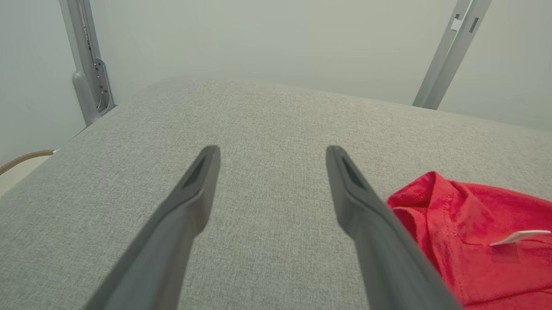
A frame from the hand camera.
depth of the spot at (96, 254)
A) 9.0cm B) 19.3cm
B) 19.3cm
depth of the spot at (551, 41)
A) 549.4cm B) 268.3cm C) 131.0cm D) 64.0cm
D) 64.0cm
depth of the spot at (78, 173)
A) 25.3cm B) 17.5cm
A) 25.3cm
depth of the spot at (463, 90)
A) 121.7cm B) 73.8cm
B) 73.8cm
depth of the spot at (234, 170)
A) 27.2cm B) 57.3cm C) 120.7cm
A) 27.2cm
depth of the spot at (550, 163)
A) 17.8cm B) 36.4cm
B) 36.4cm
